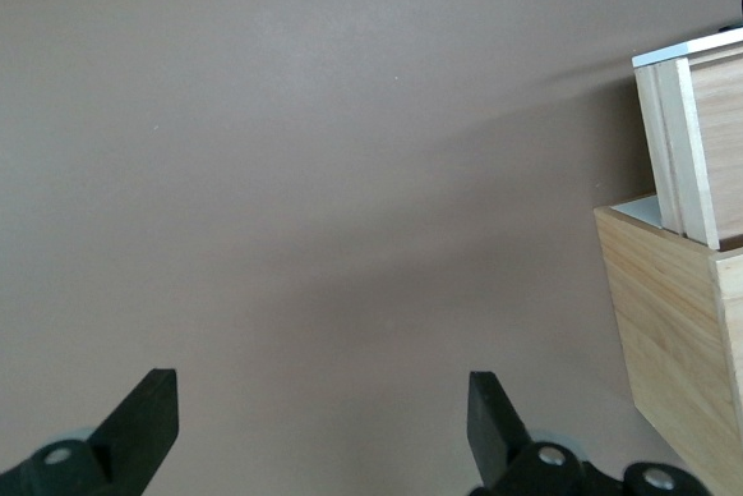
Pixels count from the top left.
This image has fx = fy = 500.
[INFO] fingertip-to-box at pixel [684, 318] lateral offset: Right by 0.30 m.
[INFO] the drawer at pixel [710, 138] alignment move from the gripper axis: Right by 0.31 m and up by 0.09 m.
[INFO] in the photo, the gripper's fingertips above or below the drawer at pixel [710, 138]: Below.
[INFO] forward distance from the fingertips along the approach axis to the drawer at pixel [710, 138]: 0.25 m.
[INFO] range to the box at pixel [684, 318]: 0.43 m.
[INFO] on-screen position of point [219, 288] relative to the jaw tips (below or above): Above.
